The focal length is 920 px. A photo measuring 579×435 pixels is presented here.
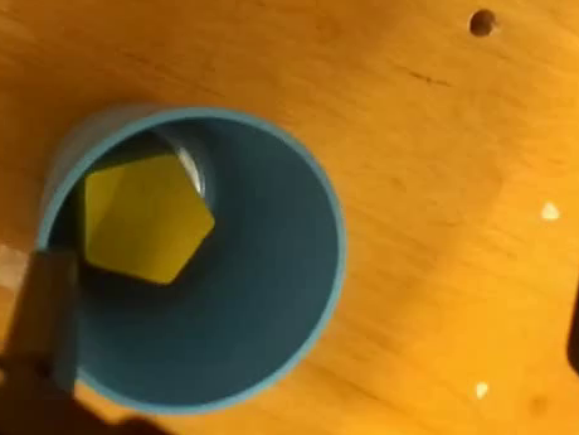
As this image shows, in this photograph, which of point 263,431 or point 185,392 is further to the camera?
point 263,431

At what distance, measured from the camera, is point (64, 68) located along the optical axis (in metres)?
0.291

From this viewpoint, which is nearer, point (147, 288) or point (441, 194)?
point (147, 288)

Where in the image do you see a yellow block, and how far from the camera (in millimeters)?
(147,218), 269 millimeters

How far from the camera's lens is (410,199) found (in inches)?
13.50

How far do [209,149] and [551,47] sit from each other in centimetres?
13.6

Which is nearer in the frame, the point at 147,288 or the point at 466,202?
the point at 147,288

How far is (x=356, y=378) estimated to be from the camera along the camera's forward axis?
0.354 meters

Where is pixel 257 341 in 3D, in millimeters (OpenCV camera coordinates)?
(-8, 29, 219)

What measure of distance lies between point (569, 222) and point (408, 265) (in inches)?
2.59

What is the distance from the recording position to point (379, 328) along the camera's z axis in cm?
35.2

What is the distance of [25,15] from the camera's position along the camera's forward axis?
0.283m

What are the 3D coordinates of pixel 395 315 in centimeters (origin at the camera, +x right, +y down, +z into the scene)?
(3.9, 3.7, 35.3)

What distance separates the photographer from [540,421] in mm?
385

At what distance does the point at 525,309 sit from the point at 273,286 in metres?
0.167

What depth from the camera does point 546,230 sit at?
1.195ft

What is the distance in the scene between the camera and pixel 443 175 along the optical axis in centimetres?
34.5

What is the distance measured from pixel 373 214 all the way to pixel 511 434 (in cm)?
11.3
